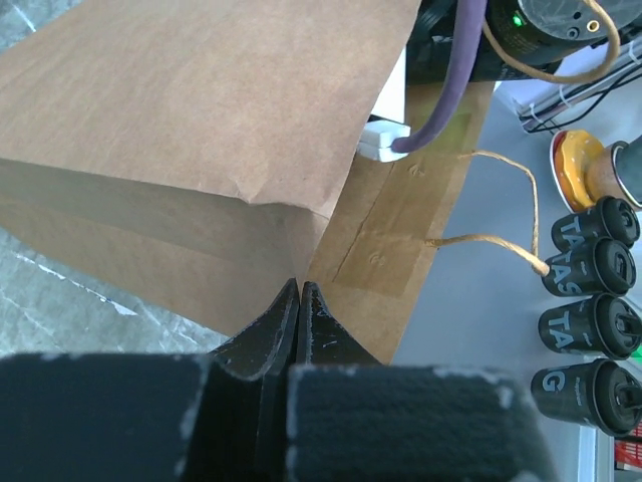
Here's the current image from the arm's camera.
Which is closer: point column 371, row 172, point column 44, row 132? Answer: I'd say point column 44, row 132.
For point column 477, row 86 and point column 375, row 77, which is farther from the camera? Answer: Point column 477, row 86 is further away.
Which one's nearer, point column 303, row 181 or point column 545, row 21? Answer: Point column 303, row 181 is closest.
From where this photo was taken, how far away is point column 557, row 25? Answer: Approximately 0.156 m.
Let me check the distance from point column 44, row 132 to point column 371, row 172. Answer: Estimated: 0.178 m.
